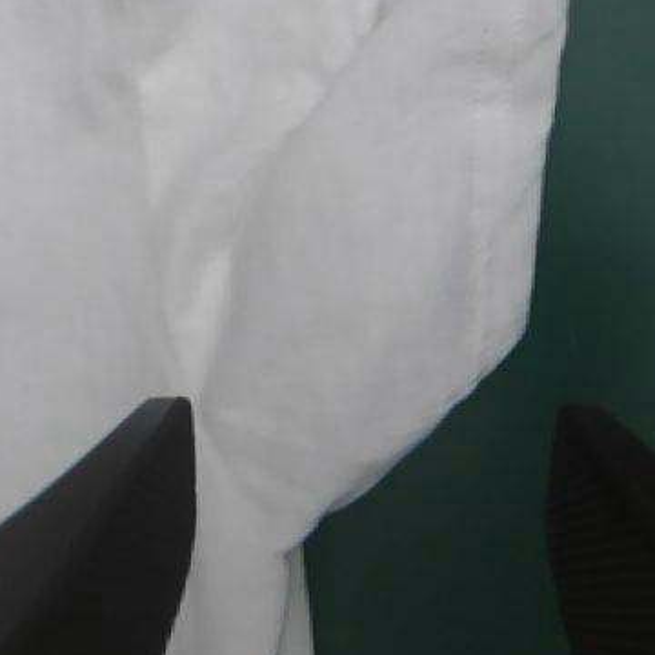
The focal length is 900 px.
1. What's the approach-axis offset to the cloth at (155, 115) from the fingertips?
5.0 inches
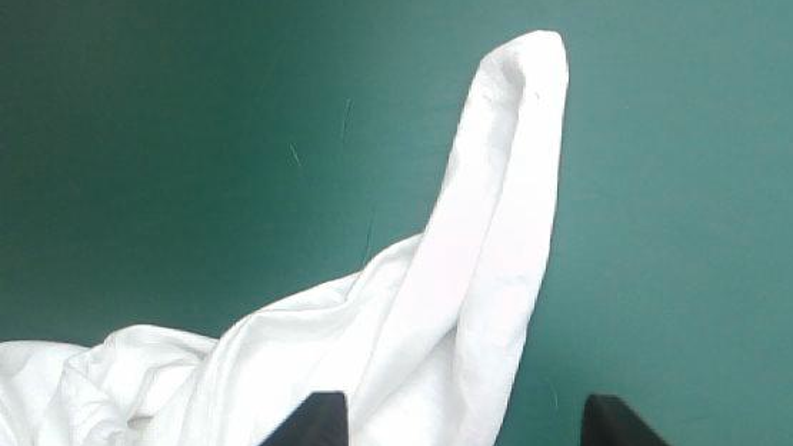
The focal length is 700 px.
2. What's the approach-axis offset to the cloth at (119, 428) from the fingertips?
6.9 inches
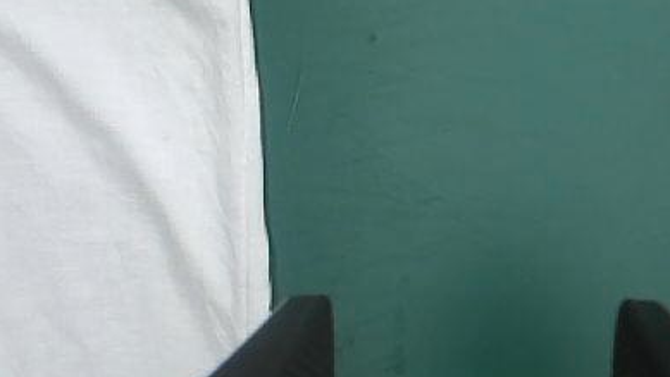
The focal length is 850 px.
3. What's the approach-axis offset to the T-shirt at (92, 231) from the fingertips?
8.6 inches
